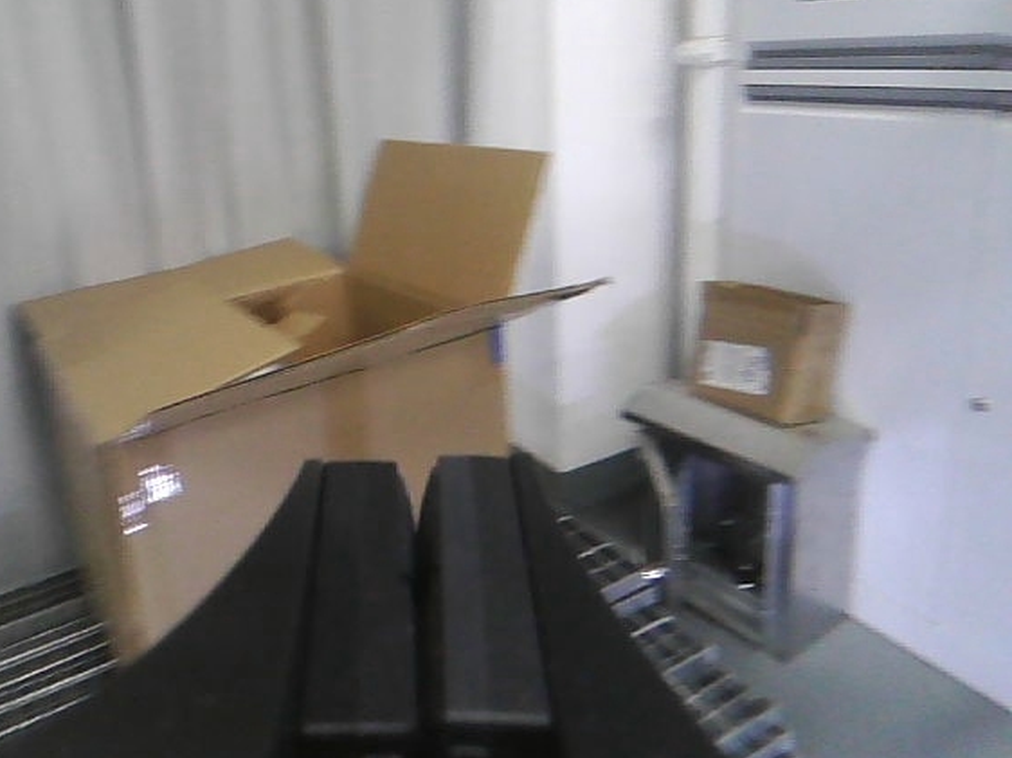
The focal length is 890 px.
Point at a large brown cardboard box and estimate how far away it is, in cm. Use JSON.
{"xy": [769, 341], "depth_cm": 141.6}
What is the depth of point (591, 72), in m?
1.645
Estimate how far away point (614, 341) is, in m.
1.808
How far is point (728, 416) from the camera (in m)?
1.455
